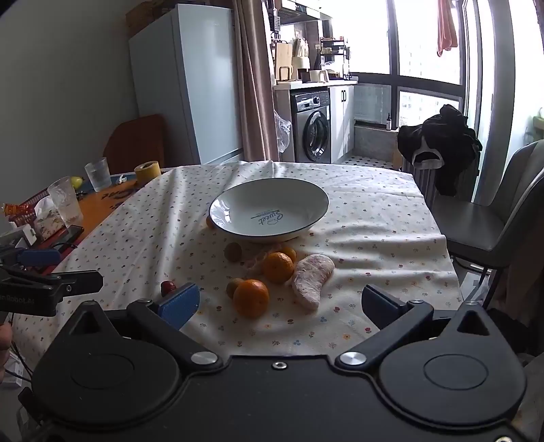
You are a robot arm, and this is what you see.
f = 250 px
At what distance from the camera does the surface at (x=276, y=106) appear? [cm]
167.8
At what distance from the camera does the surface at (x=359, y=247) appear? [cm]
37.6
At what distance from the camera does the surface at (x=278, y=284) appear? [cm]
33.0
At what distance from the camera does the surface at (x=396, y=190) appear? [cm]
52.1
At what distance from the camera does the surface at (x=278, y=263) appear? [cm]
31.9
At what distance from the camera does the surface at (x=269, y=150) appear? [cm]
153.2
